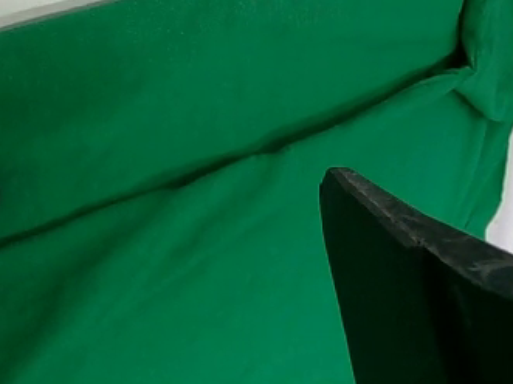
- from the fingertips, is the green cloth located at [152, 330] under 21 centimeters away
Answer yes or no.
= yes
